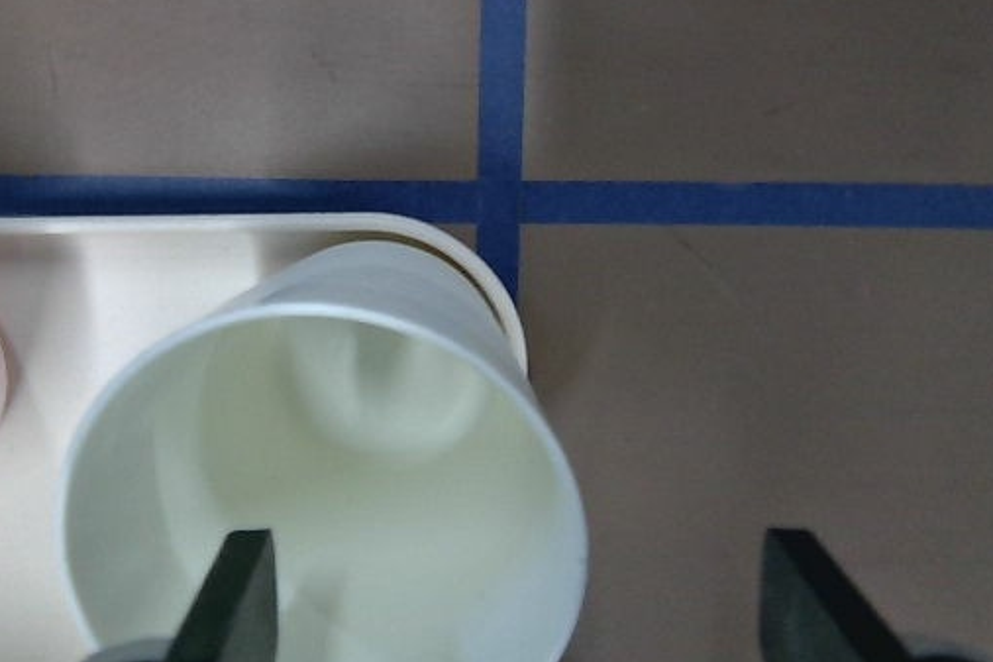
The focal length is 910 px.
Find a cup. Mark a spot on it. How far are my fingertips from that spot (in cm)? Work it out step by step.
Where the fingertips would meet: at (529, 558), depth ≈ 16.0 cm
Cup: at (350, 413), depth ≈ 21.6 cm
Forward = object depth − fingertip depth = 21.6 − 16.0 = 5.6 cm
Right of the fingertips ≈ -3.8 cm
Down from the fingertips ≈ -1.4 cm
Total distance = √(forward² + right² + down²) = √(5.6² + (-3.8)² + (-1.4)²) = 6.9 cm
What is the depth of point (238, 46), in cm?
19.9
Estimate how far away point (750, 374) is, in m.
0.213
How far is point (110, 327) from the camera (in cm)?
21.2
